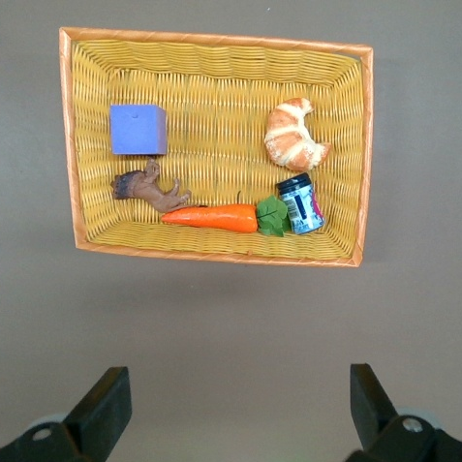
Prompt: Specify the displacement of the fingertips to the cube @ x=136, y=125, resolved along the gripper's left-right, up-down and forward-back axes. I need it in millimetres.
Response: 155 mm left, 162 mm up, 343 mm forward

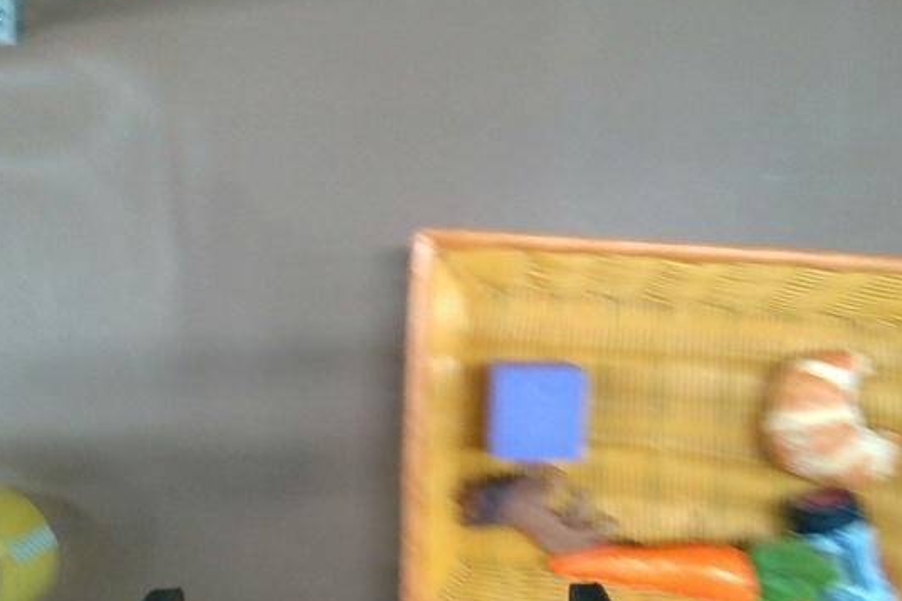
Prompt: Specify the displacement of the fingertips to the cube, resolved along the gripper's left-right, up-down and forward-back axes. I need it in millimetres.
Response: 89 mm right, 2 mm up, 270 mm forward

